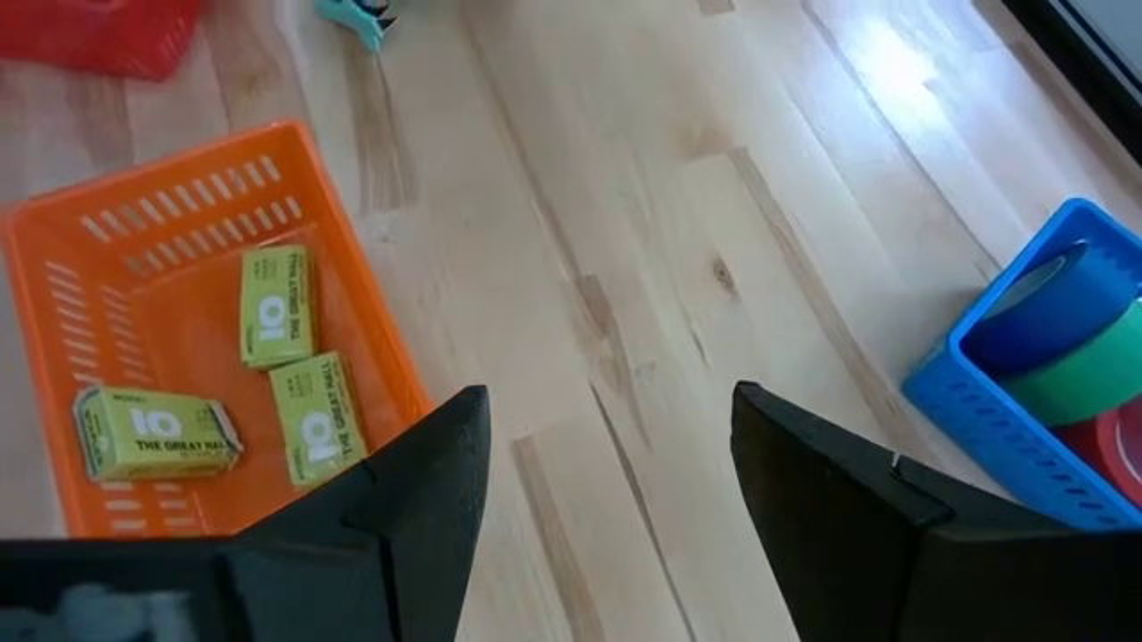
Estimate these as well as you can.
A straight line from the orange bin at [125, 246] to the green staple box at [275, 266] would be 6.0 cm long.
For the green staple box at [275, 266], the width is 2.8 cm.
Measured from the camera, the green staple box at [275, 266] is 25.5 cm away.
